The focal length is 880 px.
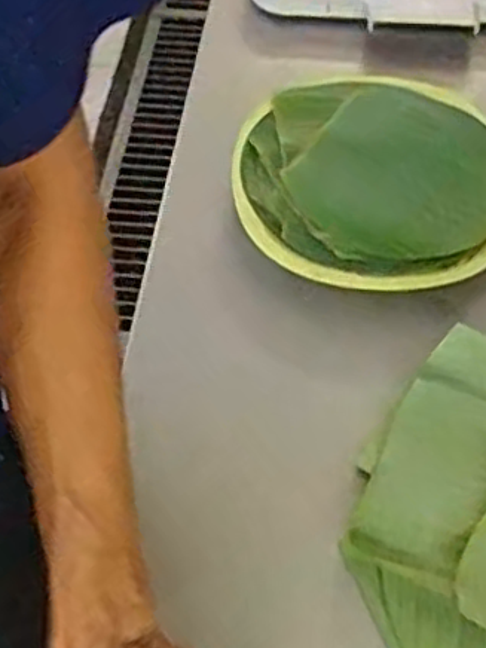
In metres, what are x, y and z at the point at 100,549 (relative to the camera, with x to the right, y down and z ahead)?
(-0.074, 0.117, 0.468)

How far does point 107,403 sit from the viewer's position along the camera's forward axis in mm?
467

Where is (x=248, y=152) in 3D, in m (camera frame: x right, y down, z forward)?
(0.005, -0.149, 0.762)

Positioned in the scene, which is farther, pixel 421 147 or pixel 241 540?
pixel 421 147

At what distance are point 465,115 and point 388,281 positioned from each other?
8.90 inches

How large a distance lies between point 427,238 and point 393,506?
0.725 ft

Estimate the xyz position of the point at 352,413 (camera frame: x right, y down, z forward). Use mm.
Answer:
(82, 67, 659)

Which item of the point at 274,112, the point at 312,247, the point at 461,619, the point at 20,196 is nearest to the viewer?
the point at 20,196

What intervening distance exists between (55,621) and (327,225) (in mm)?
381

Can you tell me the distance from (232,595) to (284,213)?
0.999 ft

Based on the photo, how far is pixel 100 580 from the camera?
467mm

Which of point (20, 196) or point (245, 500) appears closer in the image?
point (20, 196)

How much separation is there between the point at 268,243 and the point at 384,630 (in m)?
0.308

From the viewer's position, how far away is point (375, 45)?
35.72 inches

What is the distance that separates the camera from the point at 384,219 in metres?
0.726

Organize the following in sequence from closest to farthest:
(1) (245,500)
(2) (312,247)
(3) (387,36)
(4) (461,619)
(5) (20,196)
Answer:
(5) (20,196), (4) (461,619), (1) (245,500), (2) (312,247), (3) (387,36)

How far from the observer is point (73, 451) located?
0.459 metres

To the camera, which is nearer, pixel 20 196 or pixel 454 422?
pixel 20 196

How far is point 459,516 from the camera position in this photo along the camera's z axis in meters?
0.598

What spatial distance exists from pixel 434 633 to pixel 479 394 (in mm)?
176

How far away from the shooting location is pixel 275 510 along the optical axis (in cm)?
60.9

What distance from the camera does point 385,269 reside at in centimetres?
68.5

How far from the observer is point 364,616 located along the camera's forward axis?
570mm
